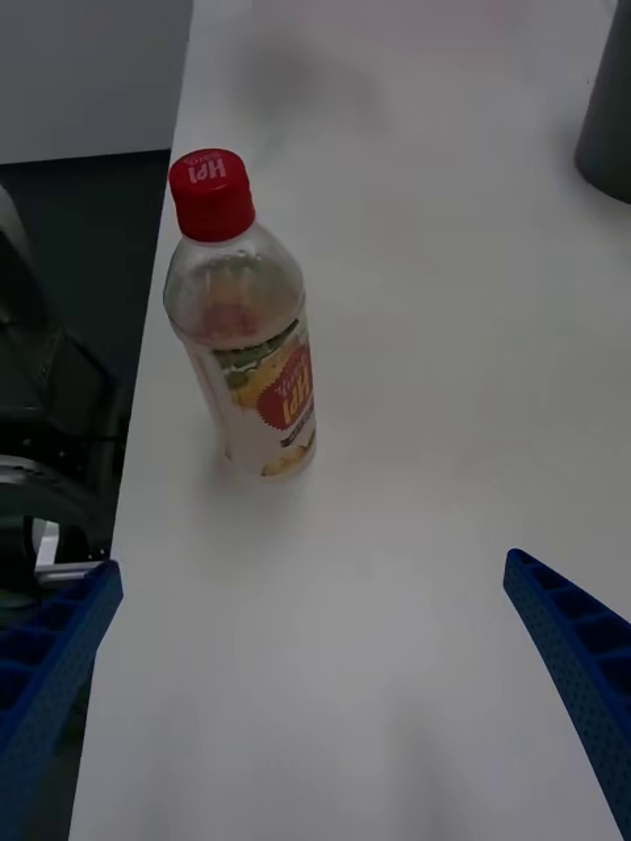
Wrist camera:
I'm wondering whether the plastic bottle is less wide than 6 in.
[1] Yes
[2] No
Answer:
1
